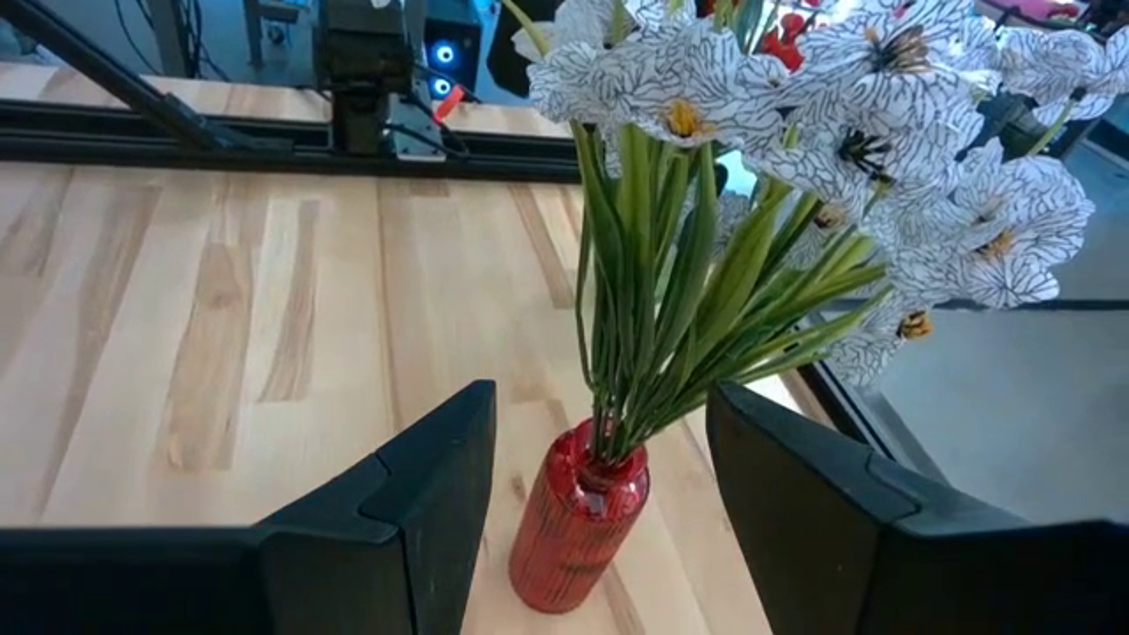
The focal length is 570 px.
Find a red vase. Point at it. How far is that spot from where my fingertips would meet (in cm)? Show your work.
Where the fingertips would meet: pixel (616, 409), depth ≈ 10.9 cm
Red vase: pixel (586, 501), depth ≈ 25.2 cm
Forward = object depth - fingertip depth = 25.2 - 10.9 = 14.3 cm
Right of the fingertips ≈ 0.1 cm
Down from the fingertips ≈ 6.5 cm
Total distance = √(forward² + right² + down²) = √(14.3² + 0.1² + 6.5²) = 15.7 cm
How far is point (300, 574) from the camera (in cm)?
3.7
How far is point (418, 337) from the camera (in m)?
0.45
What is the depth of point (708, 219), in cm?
15.8
